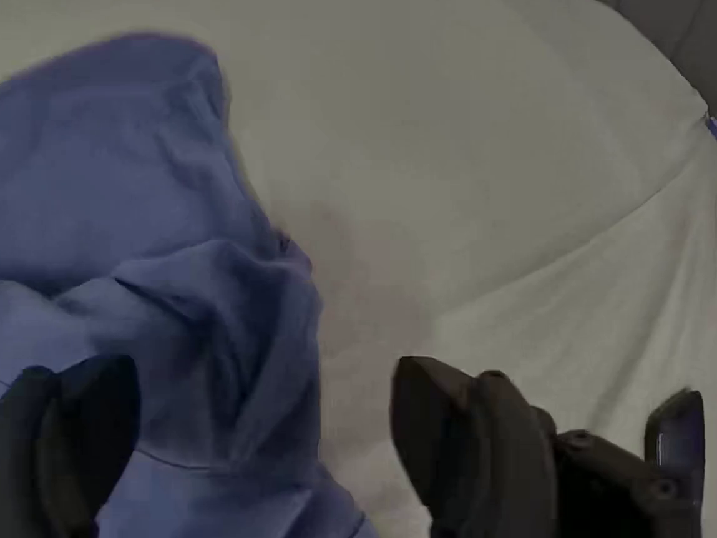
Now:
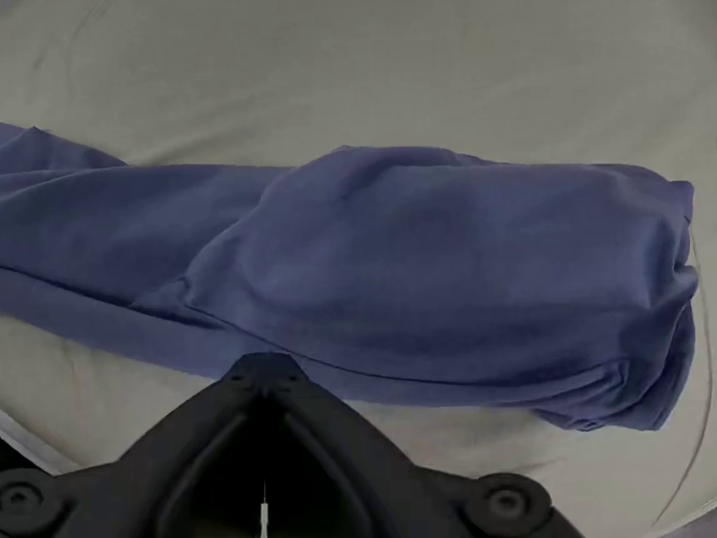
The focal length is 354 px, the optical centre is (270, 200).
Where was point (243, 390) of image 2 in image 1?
on the gripper
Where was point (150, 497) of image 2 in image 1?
on the gripper
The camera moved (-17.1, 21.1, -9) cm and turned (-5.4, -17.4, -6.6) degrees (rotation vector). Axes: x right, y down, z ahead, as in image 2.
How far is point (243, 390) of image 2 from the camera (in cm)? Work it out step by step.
Match in image 1: it moves with the camera, so can't triangulate
Depth by eye ≈ 8.3 cm
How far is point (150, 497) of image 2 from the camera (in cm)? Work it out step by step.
Match in image 1: it moves with the camera, so can't triangulate
Depth by eye ≈ 4.4 cm
